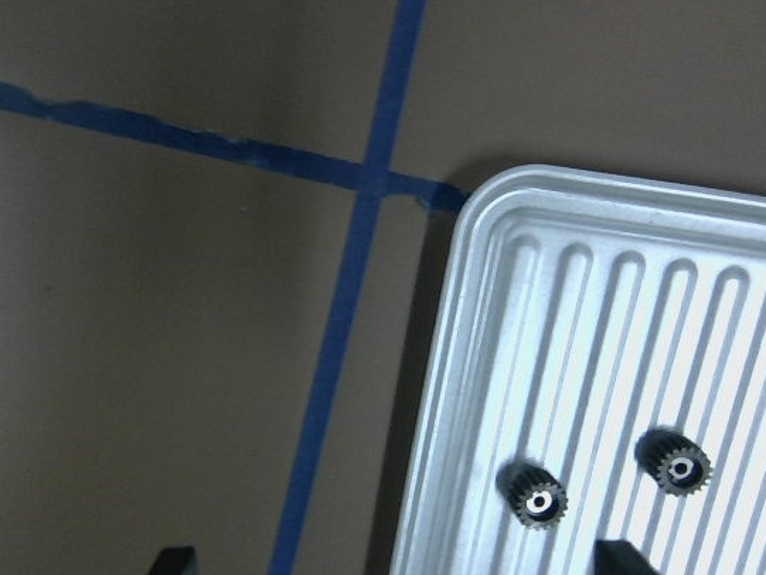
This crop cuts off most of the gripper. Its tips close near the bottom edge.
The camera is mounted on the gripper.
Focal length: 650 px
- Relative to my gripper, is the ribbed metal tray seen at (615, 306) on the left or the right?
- right
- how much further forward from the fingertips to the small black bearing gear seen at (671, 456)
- 91 mm
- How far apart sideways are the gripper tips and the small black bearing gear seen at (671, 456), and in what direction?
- right by 114 mm
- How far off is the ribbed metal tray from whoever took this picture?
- 251 mm
